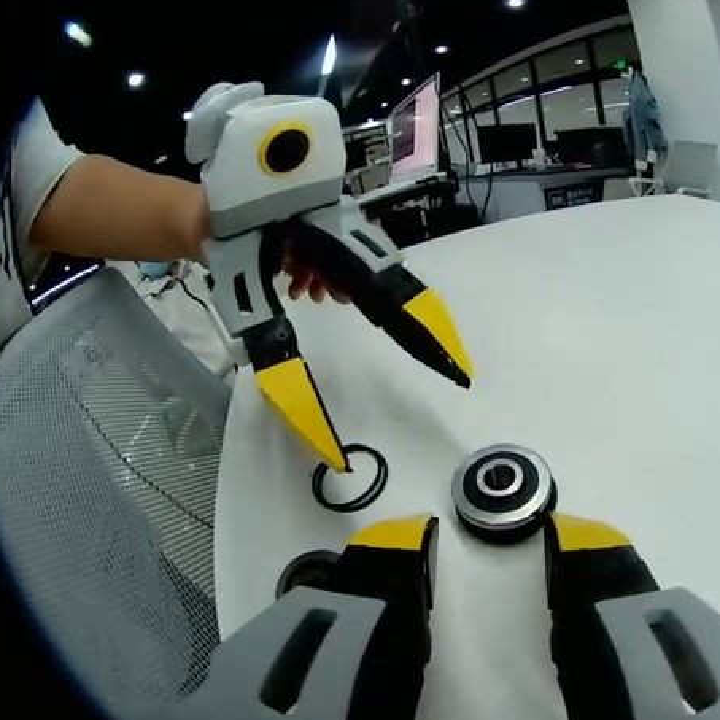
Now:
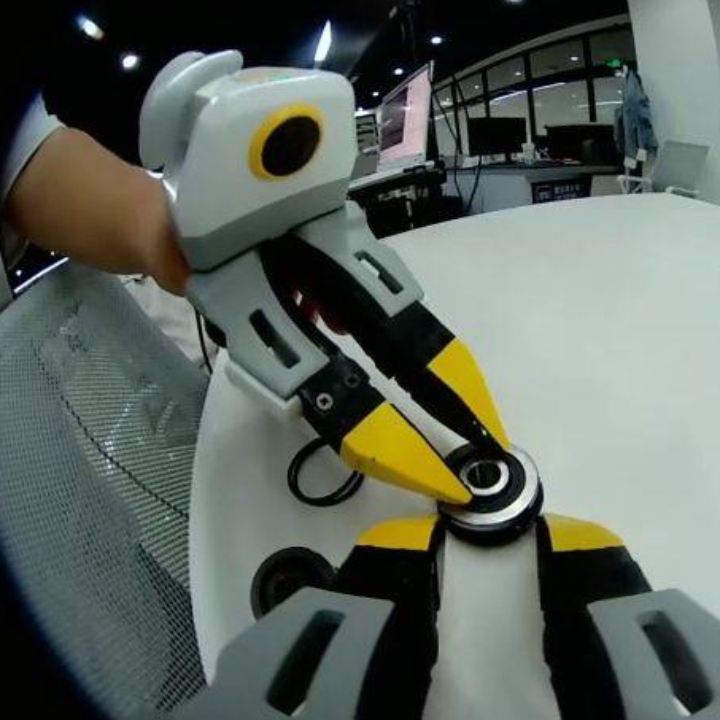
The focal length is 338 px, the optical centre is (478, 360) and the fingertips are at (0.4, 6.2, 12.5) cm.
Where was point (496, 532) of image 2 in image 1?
[509, 531]
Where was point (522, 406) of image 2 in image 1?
[536, 410]
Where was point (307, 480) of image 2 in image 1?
[330, 487]
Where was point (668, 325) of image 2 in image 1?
[679, 328]
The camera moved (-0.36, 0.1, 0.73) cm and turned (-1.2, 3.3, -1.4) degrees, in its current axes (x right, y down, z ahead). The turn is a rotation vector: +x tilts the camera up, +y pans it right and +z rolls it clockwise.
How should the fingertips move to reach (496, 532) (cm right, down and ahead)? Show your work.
Match in image 1: (509, 531)
Lens distortion: large, but it has little effect on this depth
Corrected for the turn = (509, 531) rotated by (1.2, -3.3, 1.4) degrees = (485, 522)
Disparity in x = 485 - 496 = -11 px
Pixels from centre = 485 - 478 = 7 px
Depth = (focal length · move right - pixels from centre · move ahead) / disparity = (338 · (-0.36) - 7 · 0.73) / (-11) = (-121.68 - 5.11) / (-11) = -126.79 / (-11) = 11.5 cm
Right of the camera ≈ 0.7 cm
Down from the camera ≈ 6.5 cm
Offset = (right, down, depth) - fingertips = (0.7, 6.5, 11.5) - (0.4, 6.2, 12.5) = (0.3, 0.3, -1.0) cm
Would the fingertips close on that exact spot? yes
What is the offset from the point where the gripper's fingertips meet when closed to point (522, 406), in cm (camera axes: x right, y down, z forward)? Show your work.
Match in image 1: (536, 410)
Lens distortion: small
Corrected for the turn = (536, 410) rotated by (1.2, -3.3, 1.4) degrees = (515, 404)
Disparity in x = 515 - 522 = -7 px, too small to triangulate
Depth ≈ 18.3 cm
Right of the camera = (x - centre x) · depth / focal length = (522 - 478) · 18.3 / 338 = 2.4 cm
Down from the camera = (y - centre y) · depth / focal length = (406 - 360) · 18.3 / 338 = 2.5 cm
Offset = (right, down, depth) - fingertips = (2.4, 2.5, 18.3) - (0.4, 6.2, 12.5) = (2.0, -3.7, 5.8) cm
Would the fingertips close on that exact spot? no
